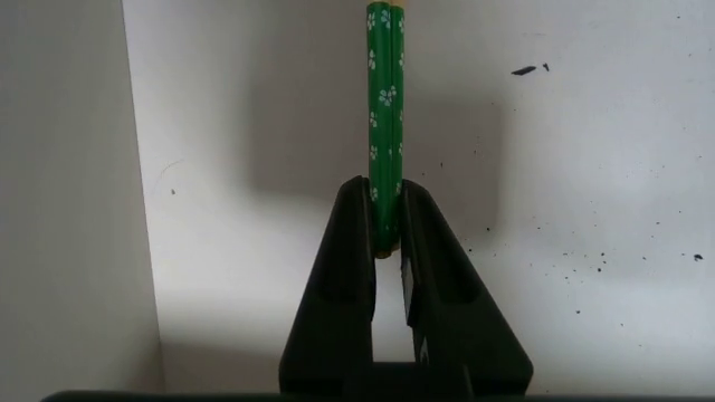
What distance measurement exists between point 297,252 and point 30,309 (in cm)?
8.7

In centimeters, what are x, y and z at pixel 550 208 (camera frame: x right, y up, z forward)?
(7.3, -0.3, 13.6)

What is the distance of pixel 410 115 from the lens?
0.442 feet

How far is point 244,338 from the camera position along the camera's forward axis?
0.554 feet

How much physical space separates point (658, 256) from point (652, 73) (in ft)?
0.217

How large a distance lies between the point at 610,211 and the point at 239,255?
0.147m

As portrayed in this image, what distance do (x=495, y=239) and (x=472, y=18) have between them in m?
0.081

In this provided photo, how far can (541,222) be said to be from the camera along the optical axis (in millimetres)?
137

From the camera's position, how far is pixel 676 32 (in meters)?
0.120

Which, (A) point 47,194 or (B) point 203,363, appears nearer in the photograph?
(A) point 47,194

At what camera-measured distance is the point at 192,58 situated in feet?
0.456

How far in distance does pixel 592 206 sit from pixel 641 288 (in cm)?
3.8

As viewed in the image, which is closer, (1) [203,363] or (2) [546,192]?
(2) [546,192]

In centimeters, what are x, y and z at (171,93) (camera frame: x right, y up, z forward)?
(-7.2, 4.2, 14.3)

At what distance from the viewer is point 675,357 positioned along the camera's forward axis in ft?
0.463

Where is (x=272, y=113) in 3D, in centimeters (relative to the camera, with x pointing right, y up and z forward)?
(-3.2, 3.4, 14.1)

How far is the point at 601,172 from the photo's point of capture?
13.1 centimetres

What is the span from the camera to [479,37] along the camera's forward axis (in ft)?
0.417

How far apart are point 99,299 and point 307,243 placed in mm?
81

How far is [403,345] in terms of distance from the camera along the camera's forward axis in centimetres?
15.3
